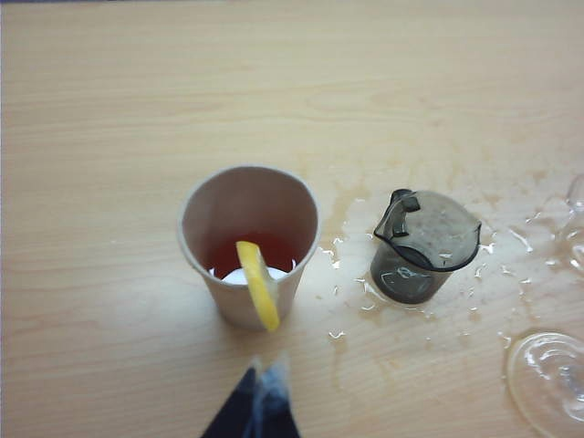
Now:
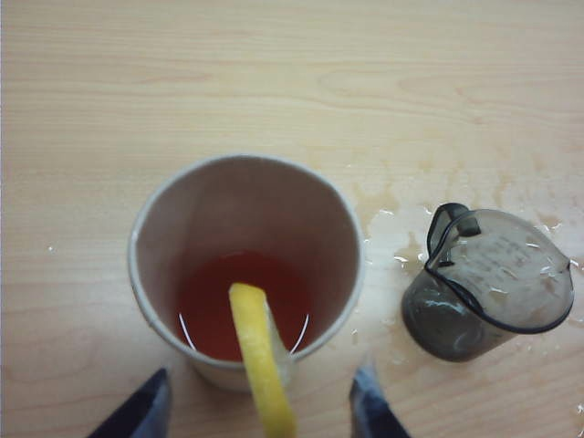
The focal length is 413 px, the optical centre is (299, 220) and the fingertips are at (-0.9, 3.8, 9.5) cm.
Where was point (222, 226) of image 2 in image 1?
[234, 214]
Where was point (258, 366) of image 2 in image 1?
[252, 278]
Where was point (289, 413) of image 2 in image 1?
[271, 304]
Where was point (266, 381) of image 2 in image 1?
[257, 286]
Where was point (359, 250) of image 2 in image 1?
[318, 220]
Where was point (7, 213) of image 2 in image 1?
[80, 218]
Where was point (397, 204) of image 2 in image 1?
[369, 194]
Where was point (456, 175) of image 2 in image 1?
[417, 168]
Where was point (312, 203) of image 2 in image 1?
[291, 195]
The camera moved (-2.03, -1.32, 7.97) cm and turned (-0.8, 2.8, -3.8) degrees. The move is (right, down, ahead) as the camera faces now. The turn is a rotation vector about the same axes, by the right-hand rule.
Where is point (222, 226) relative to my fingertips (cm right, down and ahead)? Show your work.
Match in image 1: (234, 214)
Lens distortion: small
With the camera's turn undone = (234, 214) rotated by (0.8, -2.8, 3.8) degrees = (214, 203)
Parallax in y = 203 - 226 = -23 px
Pixels from centre = 203 - 220 = -17 px
Depth = (focal length * move down - pixels from centre * move ahead) / parallax = (413 * (-1.32) - (-17) * 7.97) / (-23) = (-545.16 - (-135.49)) / (-23) = -409.67 / (-23) = 17.8 cm
Right of the camera = (x - centre x) * depth / focal length = (222 - 299) * 17.8 / 413 = -3.3 cm
Down from the camera = (y - centre y) * depth / focal length = (226 - 220) * 17.8 / 413 = 0.3 cm
From the fingertips = (right, down, depth) - fingertips = (-3.3, 0.3, 17.8) - (-0.9, 3.8, 9.5) = (-2.4, -3.5, 8.3) cm
Between the fingers? no
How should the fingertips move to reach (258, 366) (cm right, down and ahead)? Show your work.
Match in image 1: (252, 278)
Lens distortion: small
With the camera's turn undone = (252, 278) rotated by (0.8, -2.8, 3.8) degrees = (228, 269)
Parallax in y = 269 - 366 = -97 px
Pixels from centre = 269 - 220 = 49 px
Depth = (focal length * move down - pixels from centre * move ahead) / parallax = (413 * (-1.32) - 49 * 7.97) / (-97) = (-545.16 - 390.53) / (-97) = -935.69 / (-97) = 9.6 cm
Right of the camera = (x - centre x) * depth / focal length = (258 - 299) * 9.6 / 413 = -1.0 cm
Down from the camera = (y - centre y) * depth / focal length = (366 - 220) * 9.6 / 413 = 3.4 cm
From the fingertips = (right, down, depth) - fingertips = (-1.0, 3.4, 9.6) - (-0.9, 3.8, 9.5) = (-0.1, -0.4, 0.1) cm
Between the fingers? yes
